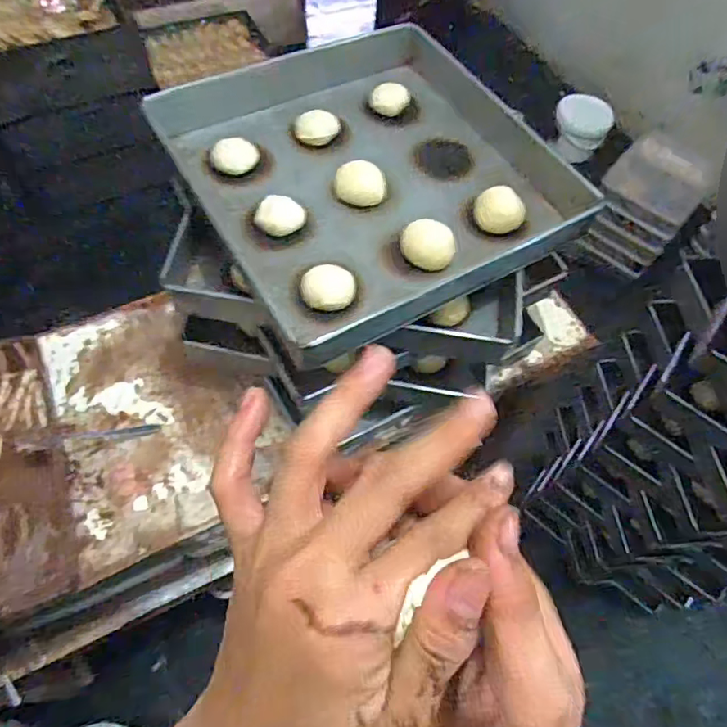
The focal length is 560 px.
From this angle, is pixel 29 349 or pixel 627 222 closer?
pixel 29 349

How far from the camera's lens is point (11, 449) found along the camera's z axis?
2.542ft

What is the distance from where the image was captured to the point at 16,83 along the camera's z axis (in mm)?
1787

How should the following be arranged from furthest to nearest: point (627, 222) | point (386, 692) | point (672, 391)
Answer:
1. point (627, 222)
2. point (672, 391)
3. point (386, 692)

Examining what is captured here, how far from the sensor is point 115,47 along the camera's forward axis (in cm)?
192.8

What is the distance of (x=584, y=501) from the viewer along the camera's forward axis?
1341 millimetres

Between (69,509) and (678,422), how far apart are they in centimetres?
95.1

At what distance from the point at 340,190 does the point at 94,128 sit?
5.480 feet

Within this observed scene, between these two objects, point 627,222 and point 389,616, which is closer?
point 389,616

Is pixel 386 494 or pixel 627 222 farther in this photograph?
pixel 627 222

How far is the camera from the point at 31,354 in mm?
804

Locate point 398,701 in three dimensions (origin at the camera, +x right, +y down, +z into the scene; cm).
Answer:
(1.1, 11.0, 18.3)

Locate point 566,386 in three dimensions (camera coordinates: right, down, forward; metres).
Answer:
(0.490, 0.054, 1.356)

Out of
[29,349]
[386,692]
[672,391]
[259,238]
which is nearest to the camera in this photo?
[386,692]

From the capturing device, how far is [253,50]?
7.893 ft

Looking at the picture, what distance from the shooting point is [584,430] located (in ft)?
4.407

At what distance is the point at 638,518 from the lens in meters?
1.204

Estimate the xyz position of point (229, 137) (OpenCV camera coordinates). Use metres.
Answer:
(-0.173, -0.291, 0.723)

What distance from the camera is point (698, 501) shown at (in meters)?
1.004

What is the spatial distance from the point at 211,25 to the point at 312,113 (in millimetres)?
2052

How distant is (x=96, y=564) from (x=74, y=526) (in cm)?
5.7

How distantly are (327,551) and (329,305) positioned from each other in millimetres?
449

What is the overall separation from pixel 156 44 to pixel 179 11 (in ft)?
0.736
